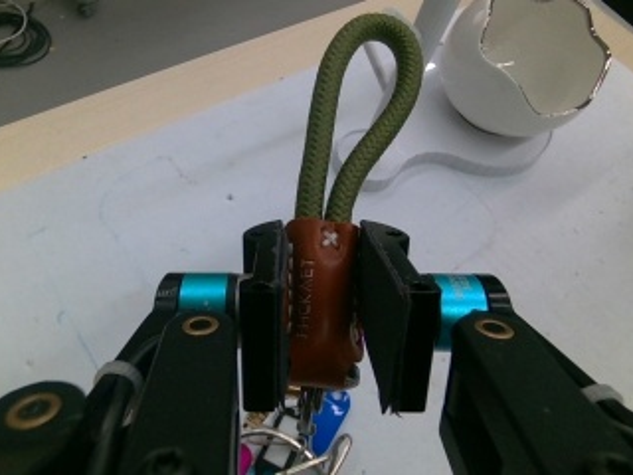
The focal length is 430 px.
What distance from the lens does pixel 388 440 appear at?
281 millimetres

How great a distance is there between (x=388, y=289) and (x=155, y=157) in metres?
0.315

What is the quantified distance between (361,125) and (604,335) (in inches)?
10.50

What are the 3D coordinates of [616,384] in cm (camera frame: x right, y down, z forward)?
(22.3, 11.1, 34.0)

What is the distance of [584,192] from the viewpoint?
17.03 inches

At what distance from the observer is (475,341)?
6.7 centimetres

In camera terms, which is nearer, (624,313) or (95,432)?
(95,432)

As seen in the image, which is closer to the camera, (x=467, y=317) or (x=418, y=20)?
(x=467, y=317)

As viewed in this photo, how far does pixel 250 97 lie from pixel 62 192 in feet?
0.610

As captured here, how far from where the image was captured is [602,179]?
0.448 metres

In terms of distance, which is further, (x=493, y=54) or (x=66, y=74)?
(x=66, y=74)

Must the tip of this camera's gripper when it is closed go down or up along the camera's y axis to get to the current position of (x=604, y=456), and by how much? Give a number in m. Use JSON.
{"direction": "down", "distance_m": 0.018}

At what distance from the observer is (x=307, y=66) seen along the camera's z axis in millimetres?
455

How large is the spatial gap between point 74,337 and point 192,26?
1360mm

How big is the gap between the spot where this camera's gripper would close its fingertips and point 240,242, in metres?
0.221

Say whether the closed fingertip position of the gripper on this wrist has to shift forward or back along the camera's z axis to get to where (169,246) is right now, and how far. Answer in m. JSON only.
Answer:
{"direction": "forward", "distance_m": 0.198}

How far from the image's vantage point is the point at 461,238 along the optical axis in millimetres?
374

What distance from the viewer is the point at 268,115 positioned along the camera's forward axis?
393 mm

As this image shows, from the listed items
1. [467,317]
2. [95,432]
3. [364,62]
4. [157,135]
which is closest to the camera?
[95,432]

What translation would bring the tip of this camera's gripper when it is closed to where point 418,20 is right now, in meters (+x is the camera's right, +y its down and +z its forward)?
(0.060, -0.138, 0.151)

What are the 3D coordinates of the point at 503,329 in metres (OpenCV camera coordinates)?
(0.030, 0.015, 0.071)

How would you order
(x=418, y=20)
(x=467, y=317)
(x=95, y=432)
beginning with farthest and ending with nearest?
(x=418, y=20), (x=467, y=317), (x=95, y=432)

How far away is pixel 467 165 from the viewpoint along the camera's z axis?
0.404 meters

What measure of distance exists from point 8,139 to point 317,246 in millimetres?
372

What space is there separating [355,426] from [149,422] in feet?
0.842

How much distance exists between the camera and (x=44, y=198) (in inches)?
12.00

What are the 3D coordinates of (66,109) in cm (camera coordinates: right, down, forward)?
(-22.8, -11.7, 36.9)
